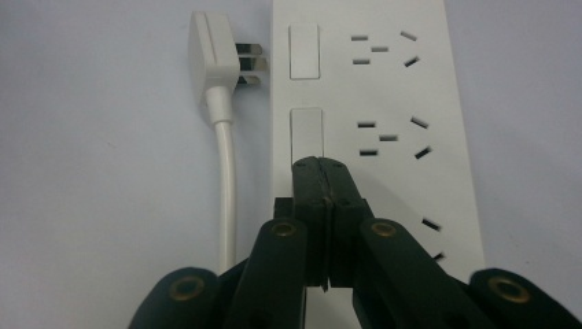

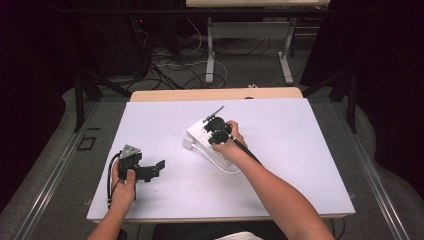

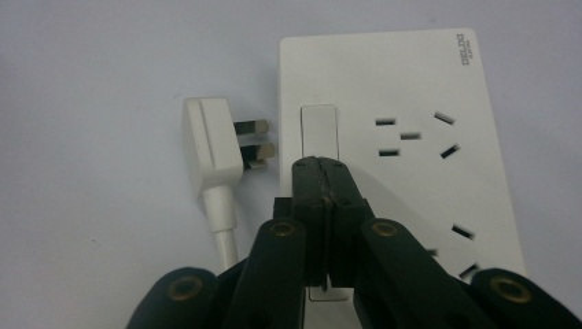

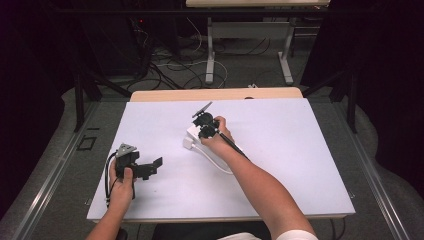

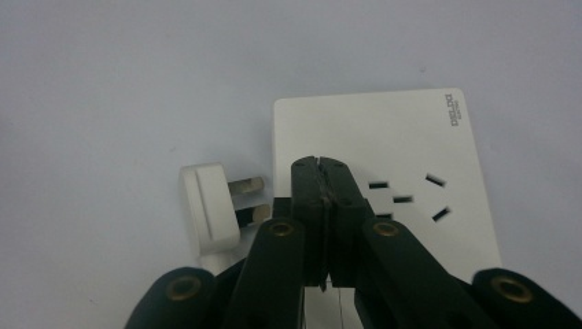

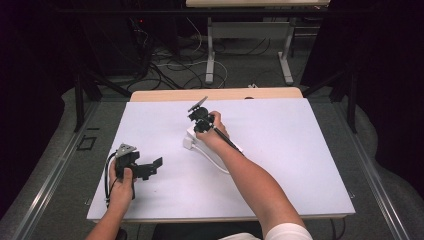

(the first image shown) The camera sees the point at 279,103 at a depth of 13.7 centimeters.
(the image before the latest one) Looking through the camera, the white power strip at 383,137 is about 12.8 centimeters away.
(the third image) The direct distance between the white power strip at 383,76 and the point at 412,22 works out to 5.9 centimeters.
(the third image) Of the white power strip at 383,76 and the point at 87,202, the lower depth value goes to the white power strip at 383,76.
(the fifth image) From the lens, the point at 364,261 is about 6.6 centimeters away.
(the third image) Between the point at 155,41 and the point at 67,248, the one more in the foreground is the point at 67,248.
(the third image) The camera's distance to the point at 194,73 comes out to 16.0 centimeters.
